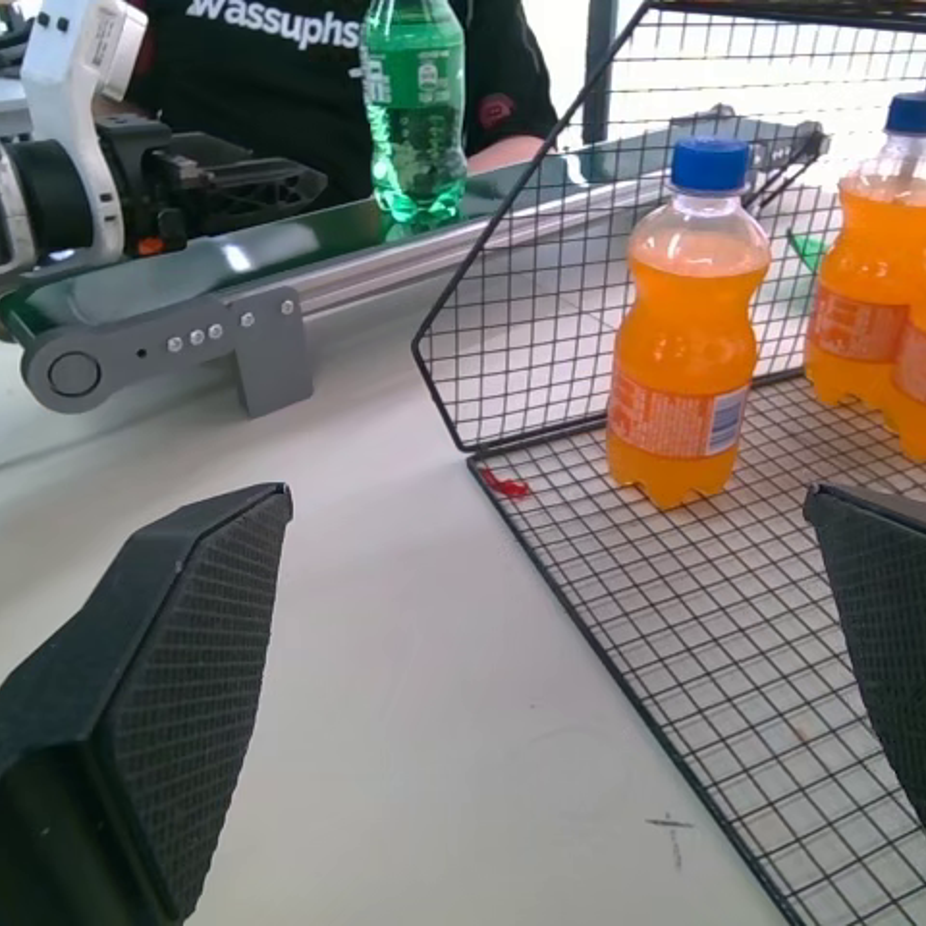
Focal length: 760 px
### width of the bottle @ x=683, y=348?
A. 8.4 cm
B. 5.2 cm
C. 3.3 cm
B

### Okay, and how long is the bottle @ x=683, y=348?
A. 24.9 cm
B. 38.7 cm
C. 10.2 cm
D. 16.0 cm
D

